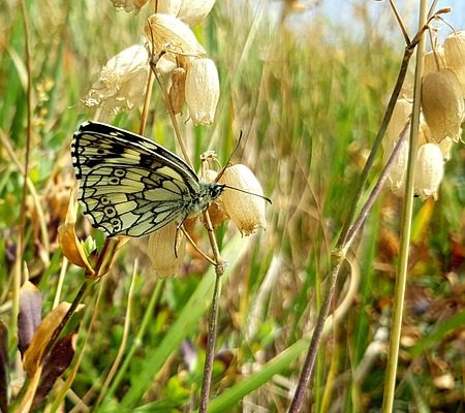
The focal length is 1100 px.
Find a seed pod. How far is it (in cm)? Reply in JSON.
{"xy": [120, 82], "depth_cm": 22.7}
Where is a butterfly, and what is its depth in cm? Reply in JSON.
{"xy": [134, 182], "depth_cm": 23.3}
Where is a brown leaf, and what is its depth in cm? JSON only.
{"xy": [72, 239], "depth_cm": 23.3}
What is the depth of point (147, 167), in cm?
22.6
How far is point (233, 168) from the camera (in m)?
0.23
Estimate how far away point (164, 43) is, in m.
0.22
